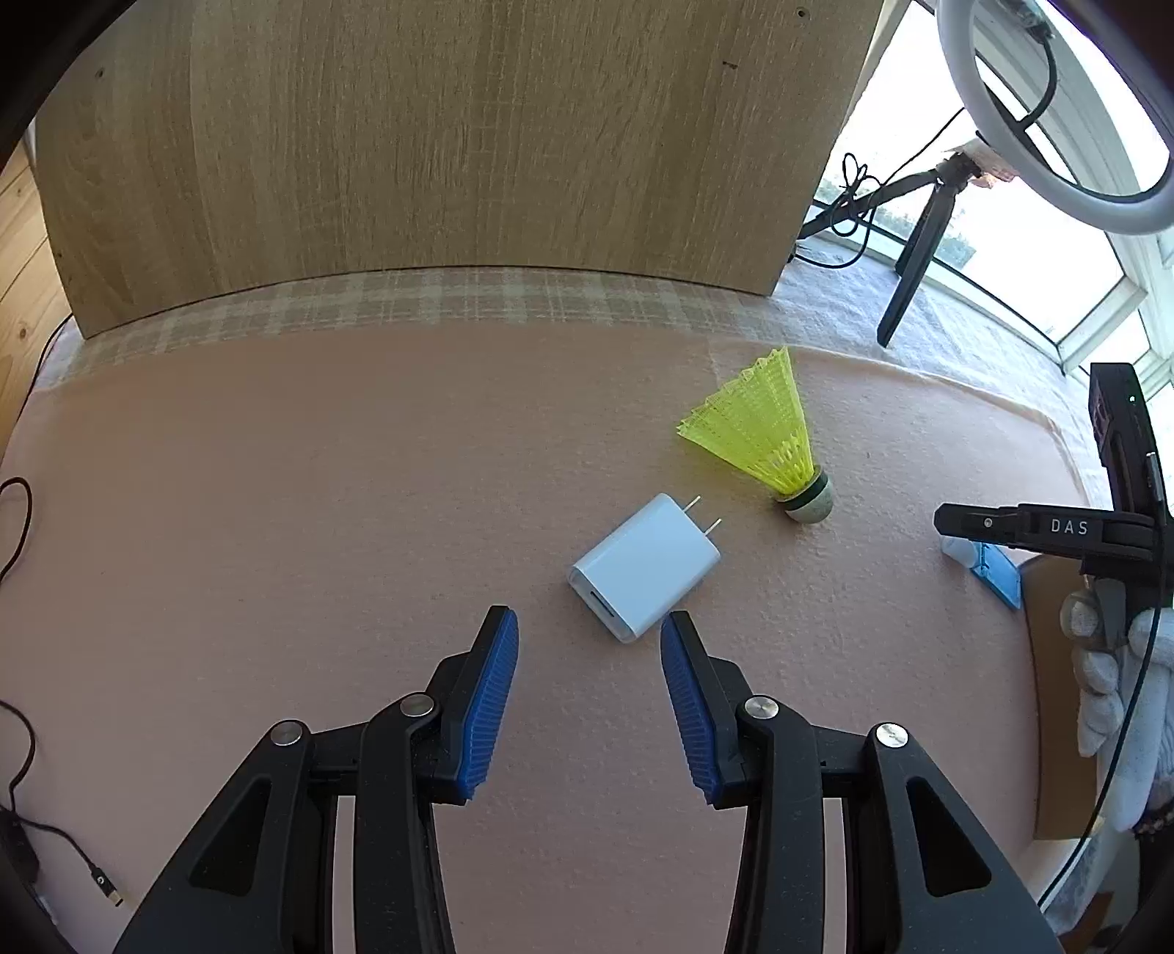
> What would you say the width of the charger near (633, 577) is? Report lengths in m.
0.03
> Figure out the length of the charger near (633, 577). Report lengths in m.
0.05
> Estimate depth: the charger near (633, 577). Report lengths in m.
0.15
